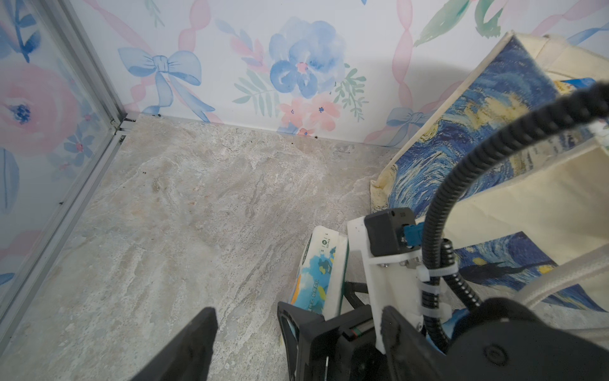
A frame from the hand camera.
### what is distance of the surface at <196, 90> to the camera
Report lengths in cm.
44.8 centimeters.

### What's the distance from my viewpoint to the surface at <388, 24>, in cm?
37.7 centimeters.

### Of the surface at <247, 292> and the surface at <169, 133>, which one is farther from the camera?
The surface at <169, 133>.

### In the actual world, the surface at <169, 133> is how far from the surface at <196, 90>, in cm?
10.2 centimeters.

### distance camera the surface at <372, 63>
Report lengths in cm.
42.7 centimeters.

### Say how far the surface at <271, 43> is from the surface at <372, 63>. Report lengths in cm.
20.2 centimeters.

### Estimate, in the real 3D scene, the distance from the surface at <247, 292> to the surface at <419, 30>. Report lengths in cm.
51.4 centimeters.

